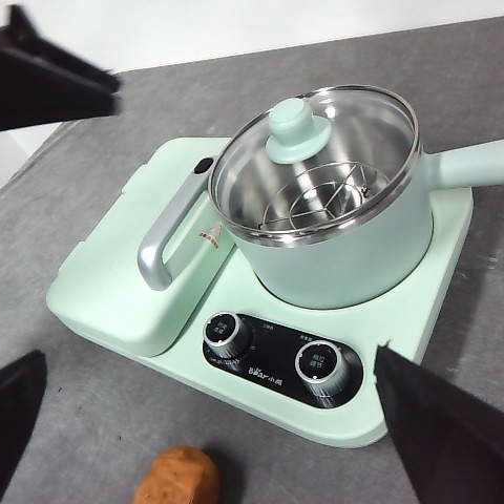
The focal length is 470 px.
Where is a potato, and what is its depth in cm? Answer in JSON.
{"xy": [177, 478], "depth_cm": 34.3}
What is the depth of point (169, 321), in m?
0.40
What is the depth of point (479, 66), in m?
0.55
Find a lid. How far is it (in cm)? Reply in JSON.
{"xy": [312, 158], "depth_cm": 35.2}
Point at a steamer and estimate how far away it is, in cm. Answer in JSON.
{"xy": [338, 225], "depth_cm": 30.1}
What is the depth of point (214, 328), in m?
0.38
